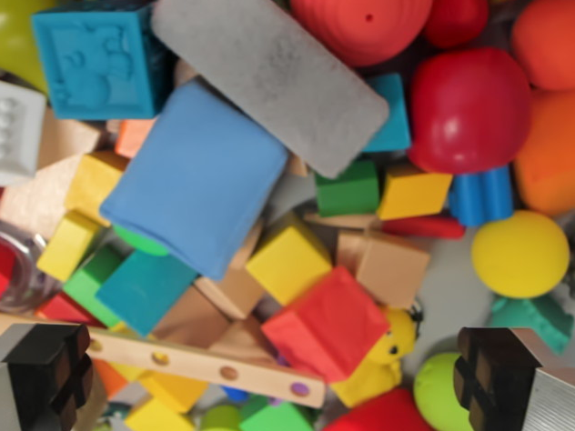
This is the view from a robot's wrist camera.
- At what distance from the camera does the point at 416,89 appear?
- Approximately 0.278 m
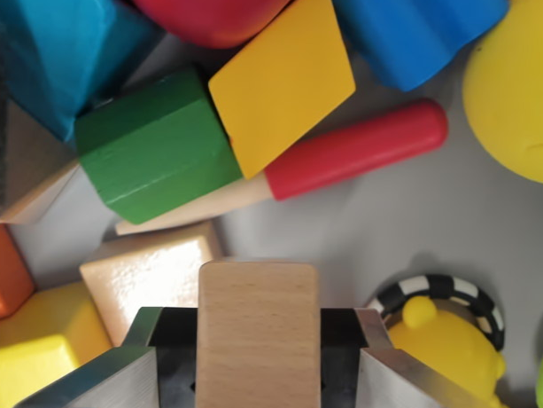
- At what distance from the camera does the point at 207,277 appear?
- Approximately 0.098 m
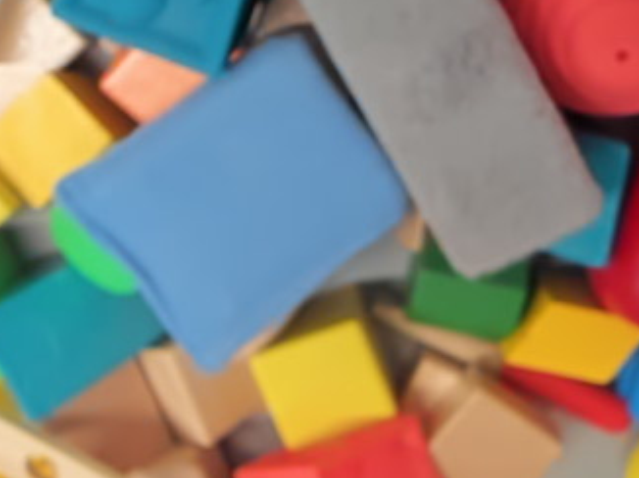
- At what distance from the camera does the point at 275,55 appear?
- Approximately 0.315 m
